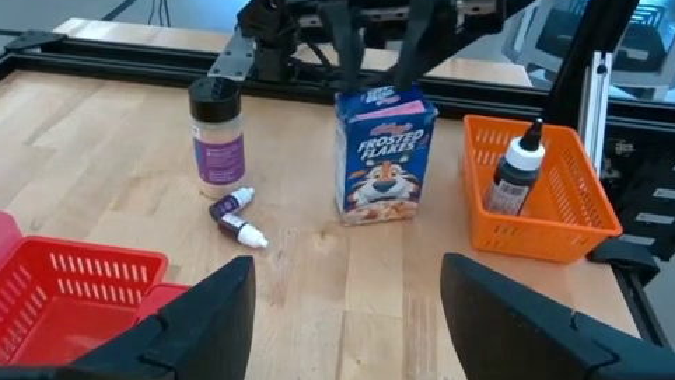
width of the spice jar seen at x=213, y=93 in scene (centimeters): 4
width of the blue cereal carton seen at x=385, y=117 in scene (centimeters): 8
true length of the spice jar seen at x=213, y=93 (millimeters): 114
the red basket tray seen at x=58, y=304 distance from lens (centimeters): 35
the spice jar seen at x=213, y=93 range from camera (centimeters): 39
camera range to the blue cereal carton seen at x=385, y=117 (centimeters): 35
